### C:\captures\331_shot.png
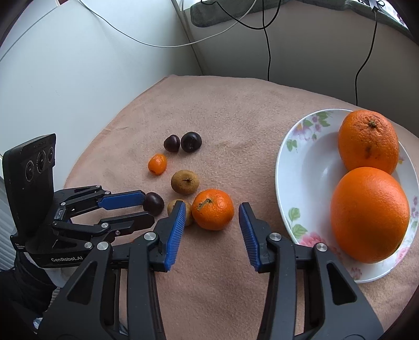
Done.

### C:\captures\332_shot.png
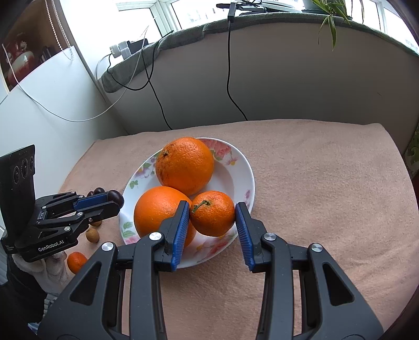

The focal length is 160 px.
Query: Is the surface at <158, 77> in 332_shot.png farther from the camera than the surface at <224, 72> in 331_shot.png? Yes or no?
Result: no
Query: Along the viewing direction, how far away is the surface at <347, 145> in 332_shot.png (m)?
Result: 0.176 m
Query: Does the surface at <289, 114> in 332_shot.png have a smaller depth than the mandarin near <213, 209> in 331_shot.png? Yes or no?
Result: no
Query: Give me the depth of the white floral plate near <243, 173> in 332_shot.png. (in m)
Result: 0.174 m
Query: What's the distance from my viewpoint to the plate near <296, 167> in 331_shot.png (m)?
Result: 0.131 m
